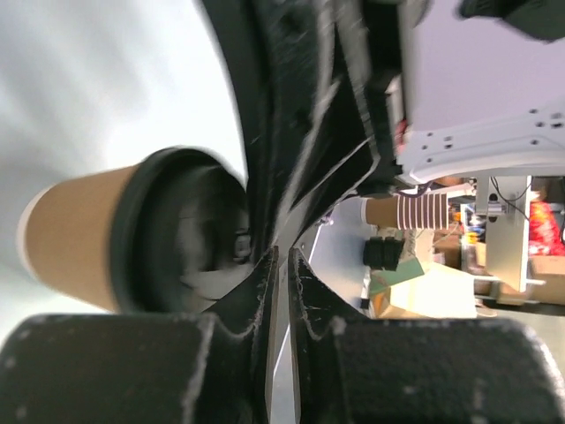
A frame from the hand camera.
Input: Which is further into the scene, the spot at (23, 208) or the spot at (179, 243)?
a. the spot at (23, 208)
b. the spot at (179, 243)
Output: a
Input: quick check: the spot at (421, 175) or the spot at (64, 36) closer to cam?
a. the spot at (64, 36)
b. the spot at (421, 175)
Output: a
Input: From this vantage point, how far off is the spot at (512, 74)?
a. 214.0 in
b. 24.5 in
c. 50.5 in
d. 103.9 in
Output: b
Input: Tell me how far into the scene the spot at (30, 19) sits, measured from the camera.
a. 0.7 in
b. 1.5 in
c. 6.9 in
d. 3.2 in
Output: c
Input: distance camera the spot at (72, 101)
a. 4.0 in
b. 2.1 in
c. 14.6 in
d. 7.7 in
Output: d
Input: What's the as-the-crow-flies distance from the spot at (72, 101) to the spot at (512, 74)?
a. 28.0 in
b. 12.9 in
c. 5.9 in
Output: a
